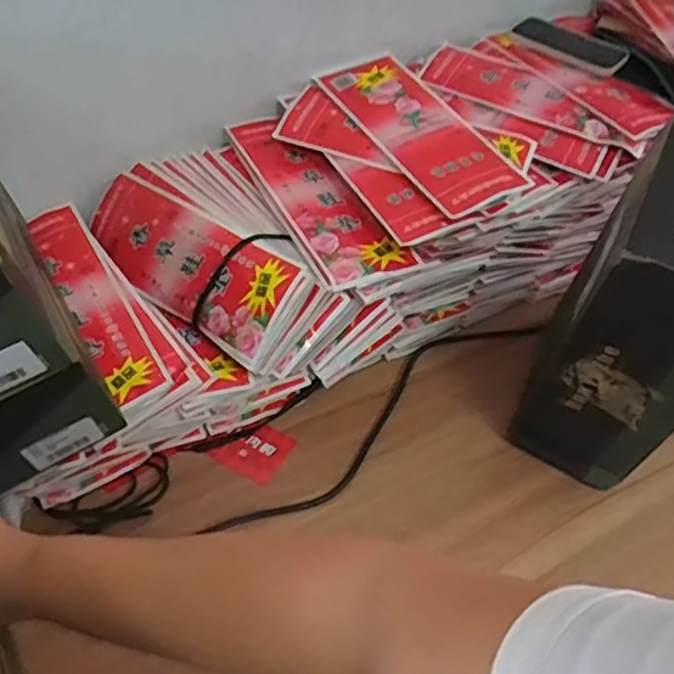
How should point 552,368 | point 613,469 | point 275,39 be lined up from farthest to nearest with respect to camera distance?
point 275,39 → point 613,469 → point 552,368

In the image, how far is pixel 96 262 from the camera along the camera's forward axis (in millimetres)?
791

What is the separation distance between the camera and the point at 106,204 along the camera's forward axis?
84.6 cm

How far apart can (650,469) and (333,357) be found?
0.397 meters

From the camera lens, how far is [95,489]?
0.740 meters

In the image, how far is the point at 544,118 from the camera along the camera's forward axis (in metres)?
0.869

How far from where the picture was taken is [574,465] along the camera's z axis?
0.800 meters

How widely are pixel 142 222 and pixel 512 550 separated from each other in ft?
1.840

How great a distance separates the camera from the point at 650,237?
582 millimetres

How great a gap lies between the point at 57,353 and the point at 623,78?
0.825 meters

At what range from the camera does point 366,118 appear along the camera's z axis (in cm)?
84.4

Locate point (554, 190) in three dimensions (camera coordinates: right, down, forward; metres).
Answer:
(0.260, -0.176, 0.837)

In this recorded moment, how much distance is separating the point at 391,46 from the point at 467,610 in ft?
2.608

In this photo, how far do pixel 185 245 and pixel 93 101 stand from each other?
0.662ft

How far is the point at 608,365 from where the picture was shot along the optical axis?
2.199 feet

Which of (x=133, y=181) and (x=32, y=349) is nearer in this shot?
(x=32, y=349)

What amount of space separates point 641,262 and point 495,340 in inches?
14.38

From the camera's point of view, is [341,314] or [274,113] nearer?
[341,314]

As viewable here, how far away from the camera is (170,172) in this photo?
0.858 metres

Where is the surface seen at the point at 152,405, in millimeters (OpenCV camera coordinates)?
(-185, 69, 701)

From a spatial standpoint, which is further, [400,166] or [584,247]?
[584,247]

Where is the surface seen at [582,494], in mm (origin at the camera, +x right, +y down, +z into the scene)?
(283, 182, 806)

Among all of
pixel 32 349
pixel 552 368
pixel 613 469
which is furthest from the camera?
pixel 613 469
